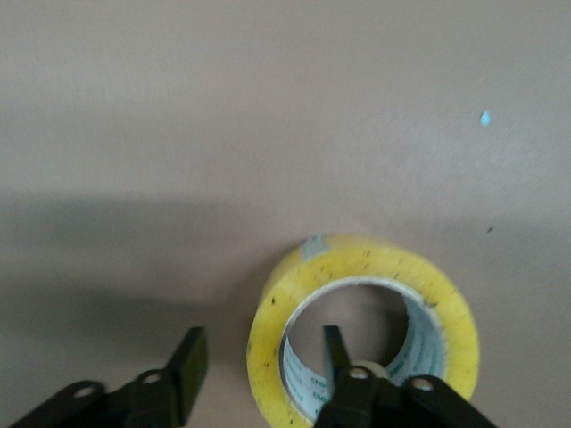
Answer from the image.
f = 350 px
**Question:** Estimate how far from the lens the tape at x=375, y=267 is.
A) 85 millimetres
B) 156 millimetres
C) 288 millimetres
**Answer:** B) 156 millimetres

**Question:** Which way should I jog the tool to line it up with the tape at x=375, y=267, left or right?
A) left
B) right
**Answer:** B) right

